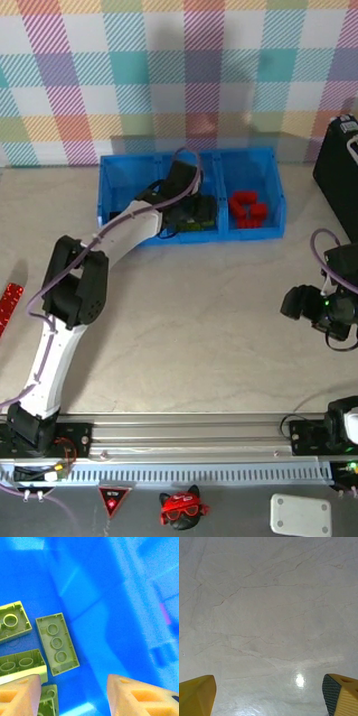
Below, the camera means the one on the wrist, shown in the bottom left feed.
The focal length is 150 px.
Which way is the containers located at (104,593) from the fingertips, left or right, and how far? Round it. Use a full sentence. To be in line with the containers located at (104,593), the fingertips should slide 2 centimeters right.
Going 6.2 centimeters along the direction the fingers point: short of the containers located at (104,593) still? Write 1 for yes and 0 for no. 0
